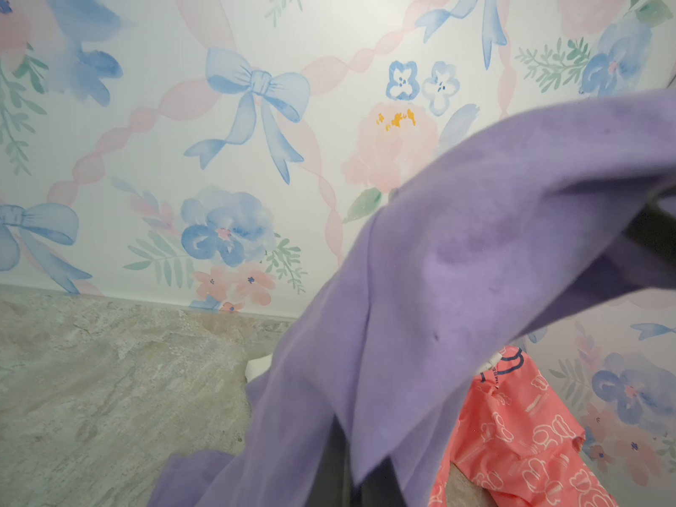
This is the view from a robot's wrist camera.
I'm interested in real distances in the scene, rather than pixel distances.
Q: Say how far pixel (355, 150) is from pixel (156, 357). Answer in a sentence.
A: The real-world distance between pixel (355, 150) and pixel (156, 357) is approximately 43.2 centimetres.
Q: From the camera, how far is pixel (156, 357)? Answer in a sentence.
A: The camera sees pixel (156, 357) at a depth of 42.3 centimetres.
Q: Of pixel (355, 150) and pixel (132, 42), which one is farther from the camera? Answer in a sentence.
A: When pixel (132, 42) and pixel (355, 150) are compared by camera distance, the farther is pixel (355, 150).
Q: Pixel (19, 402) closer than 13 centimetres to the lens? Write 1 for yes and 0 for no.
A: 0
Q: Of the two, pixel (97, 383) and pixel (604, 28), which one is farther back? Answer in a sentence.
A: Between pixel (604, 28) and pixel (97, 383), the one that lies farther from the camera is pixel (604, 28).
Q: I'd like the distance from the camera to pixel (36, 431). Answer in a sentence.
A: The scene depth at pixel (36, 431) is 31.0 centimetres.
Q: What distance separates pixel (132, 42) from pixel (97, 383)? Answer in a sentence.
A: Pixel (132, 42) and pixel (97, 383) sit about 39.7 centimetres from each other.
